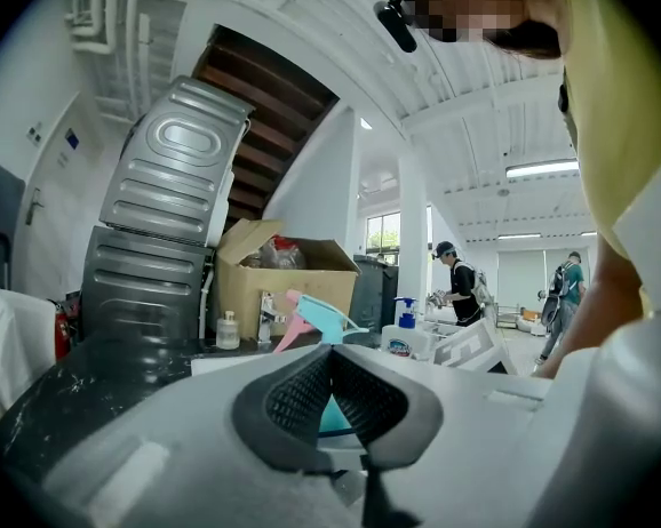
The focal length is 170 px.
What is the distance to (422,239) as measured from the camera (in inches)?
62.28

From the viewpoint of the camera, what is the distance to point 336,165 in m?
1.348

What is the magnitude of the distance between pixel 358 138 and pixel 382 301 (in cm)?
154.6

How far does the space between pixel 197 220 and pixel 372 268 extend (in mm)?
1339

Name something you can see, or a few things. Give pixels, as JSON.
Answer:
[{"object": "spray bottle", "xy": [317, 313]}]

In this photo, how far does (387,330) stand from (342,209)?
3.440 ft

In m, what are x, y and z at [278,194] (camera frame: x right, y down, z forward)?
(-0.700, -0.936, 2.178)

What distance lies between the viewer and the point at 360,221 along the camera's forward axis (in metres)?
6.403

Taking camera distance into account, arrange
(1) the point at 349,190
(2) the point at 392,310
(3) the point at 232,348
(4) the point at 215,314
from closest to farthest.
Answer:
(3) the point at 232,348
(4) the point at 215,314
(1) the point at 349,190
(2) the point at 392,310

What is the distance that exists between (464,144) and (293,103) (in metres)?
2.079

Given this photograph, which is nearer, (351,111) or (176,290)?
(176,290)

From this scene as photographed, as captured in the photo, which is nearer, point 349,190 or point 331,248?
point 331,248

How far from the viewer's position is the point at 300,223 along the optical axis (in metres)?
1.624

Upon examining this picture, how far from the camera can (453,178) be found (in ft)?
7.639

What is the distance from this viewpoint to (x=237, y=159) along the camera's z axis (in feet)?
5.086

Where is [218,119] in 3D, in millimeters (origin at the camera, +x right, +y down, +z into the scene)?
(-545, -714, 605)

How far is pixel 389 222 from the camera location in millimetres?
6182

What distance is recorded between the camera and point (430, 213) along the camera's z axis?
20.518 feet
